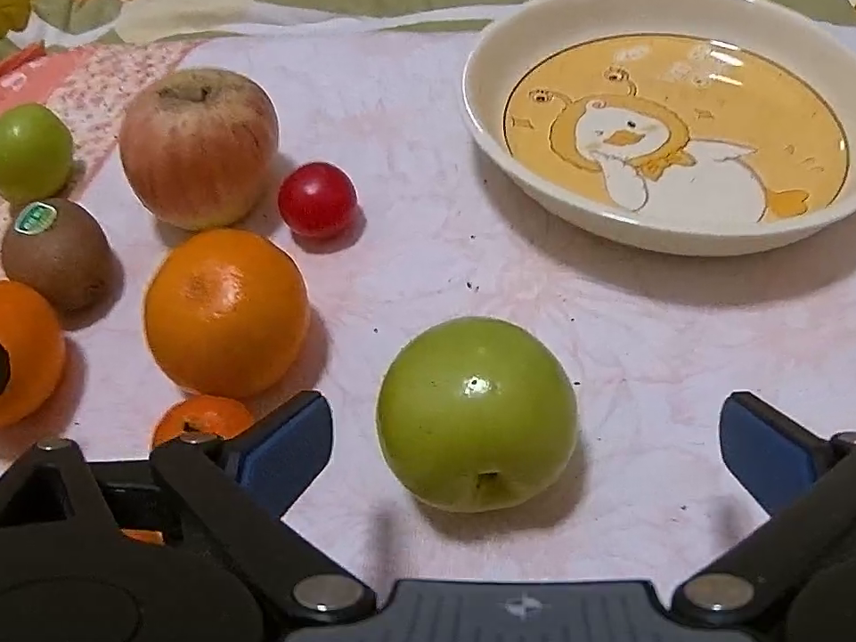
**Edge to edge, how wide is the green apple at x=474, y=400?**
Approx. 2.1 inches.

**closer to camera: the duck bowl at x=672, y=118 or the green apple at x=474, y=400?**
The green apple.

